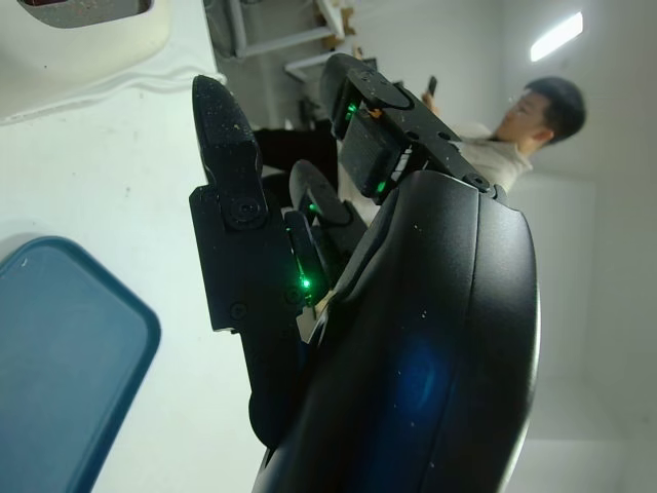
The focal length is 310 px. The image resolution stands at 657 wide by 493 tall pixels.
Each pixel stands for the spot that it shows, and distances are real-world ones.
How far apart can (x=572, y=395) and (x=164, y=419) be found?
3.830 m

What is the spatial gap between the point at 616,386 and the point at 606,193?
5.577ft

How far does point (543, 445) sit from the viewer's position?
107.07 inches

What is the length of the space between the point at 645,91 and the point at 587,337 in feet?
6.973

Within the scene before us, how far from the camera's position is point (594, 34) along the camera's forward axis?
241.3 centimetres

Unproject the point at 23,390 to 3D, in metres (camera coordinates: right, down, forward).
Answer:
(-0.218, 0.111, 0.221)

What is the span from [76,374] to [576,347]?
3.864m

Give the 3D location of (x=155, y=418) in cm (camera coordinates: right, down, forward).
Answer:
(-18.0, 19.8, 34.1)

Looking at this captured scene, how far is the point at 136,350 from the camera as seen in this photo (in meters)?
0.321

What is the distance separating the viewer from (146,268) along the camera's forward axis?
342 mm

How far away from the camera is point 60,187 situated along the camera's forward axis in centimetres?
25.8

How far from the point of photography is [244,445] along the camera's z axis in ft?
1.707

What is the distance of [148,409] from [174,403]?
4.2 centimetres

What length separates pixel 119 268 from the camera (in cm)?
30.9

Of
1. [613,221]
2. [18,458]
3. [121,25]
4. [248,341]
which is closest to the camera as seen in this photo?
[248,341]

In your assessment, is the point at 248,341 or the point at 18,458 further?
the point at 18,458

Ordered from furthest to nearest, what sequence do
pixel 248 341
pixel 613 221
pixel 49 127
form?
pixel 613 221
pixel 49 127
pixel 248 341

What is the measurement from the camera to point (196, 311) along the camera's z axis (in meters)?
0.421

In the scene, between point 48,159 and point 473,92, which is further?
point 473,92

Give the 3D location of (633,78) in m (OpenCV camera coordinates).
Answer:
(2.368, -1.215, 2.203)

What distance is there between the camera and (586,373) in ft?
9.517

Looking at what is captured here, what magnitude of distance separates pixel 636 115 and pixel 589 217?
895 mm
